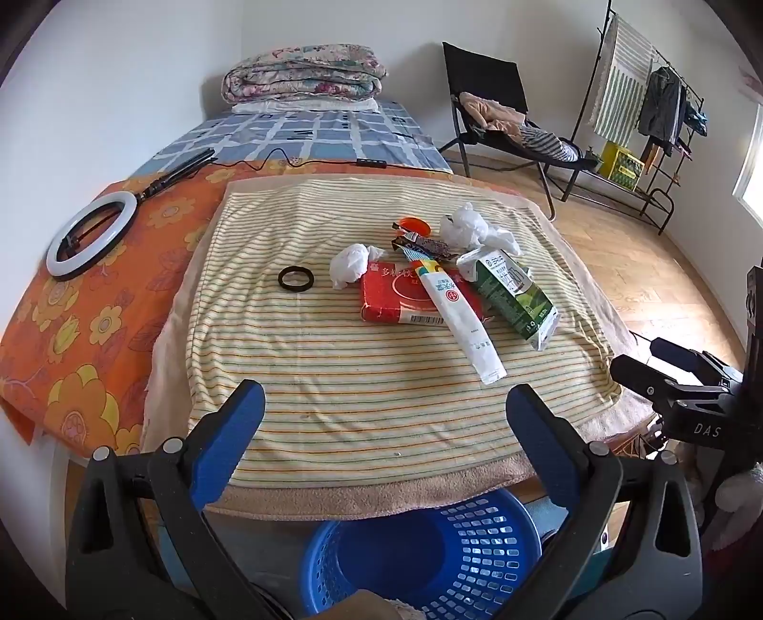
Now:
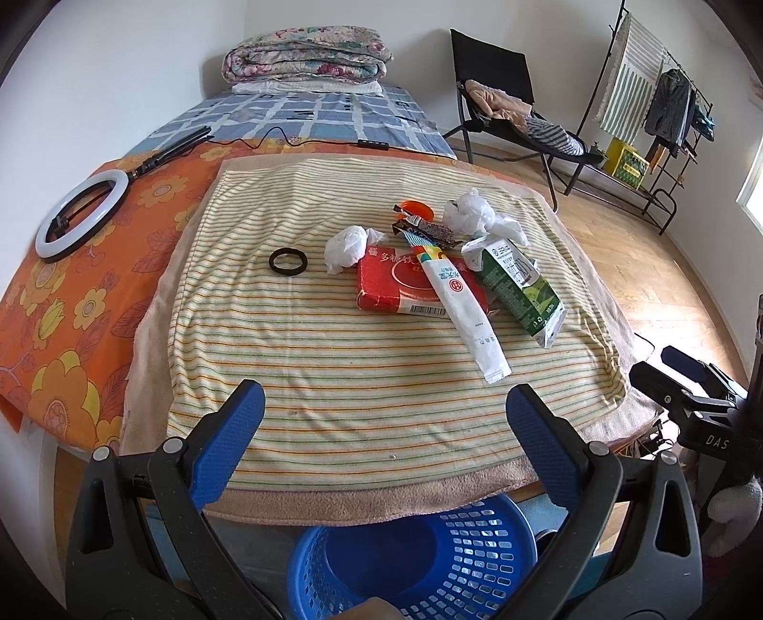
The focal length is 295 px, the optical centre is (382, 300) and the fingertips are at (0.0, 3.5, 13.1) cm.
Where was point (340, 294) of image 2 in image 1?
[345, 308]
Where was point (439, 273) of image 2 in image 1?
[436, 284]
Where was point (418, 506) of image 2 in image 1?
[423, 500]
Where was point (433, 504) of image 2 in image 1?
[436, 498]
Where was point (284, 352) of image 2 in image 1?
[295, 362]
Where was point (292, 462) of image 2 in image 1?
[305, 461]
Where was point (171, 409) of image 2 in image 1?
[191, 416]
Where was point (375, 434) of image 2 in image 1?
[381, 433]
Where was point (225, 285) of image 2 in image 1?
[238, 301]
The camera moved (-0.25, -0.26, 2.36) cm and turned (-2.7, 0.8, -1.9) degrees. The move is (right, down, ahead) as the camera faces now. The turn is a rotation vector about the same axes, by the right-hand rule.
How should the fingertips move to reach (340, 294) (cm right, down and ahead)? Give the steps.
Match in image 1: (345, 308)
Lens distortion: small
Without the rotation = (345, 308) rotated by (2.7, -0.8, 1.9) degrees = (341, 293)
Shift in x = 341 − 340 = 1 px, too small to triangulate
Depth by eye ≈ 28.8 cm
Right of the camera = (x − centre x) × depth / focal length = (340 − 382) × 28.8 / 295 = -4.1 cm
Down from the camera = (y − centre y) × depth / focal length = (294 − 300) × 28.8 / 295 = -0.6 cm
Offset = (right, down, depth) − fingertips = (-4.1, -0.6, 28.8) − (0.0, 3.5, 13.1) = (-4.1, -4.1, 15.7) cm
Would closing now pinch that exact spot? no
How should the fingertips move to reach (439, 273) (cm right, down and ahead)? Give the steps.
Match in image 1: (436, 284)
Lens distortion: small
Without the rotation = (436, 284) rotated by (2.7, -0.8, 1.9) degrees = (433, 272)
Shift in x = 433 − 439 = -6 px, too small to triangulate
Depth by eye ≈ 28.5 cm
Right of the camera = (x − centre x) × depth / focal length = (439 − 382) × 28.5 / 295 = 5.5 cm
Down from the camera = (y − centre y) × depth / focal length = (273 − 300) × 28.5 / 295 = -2.6 cm
Offset = (right, down, depth) − fingertips = (5.5, -2.6, 28.5) − (0.0, 3.5, 13.1) = (5.5, -6.1, 15.4) cm
Would closing now pinch that exact spot? no
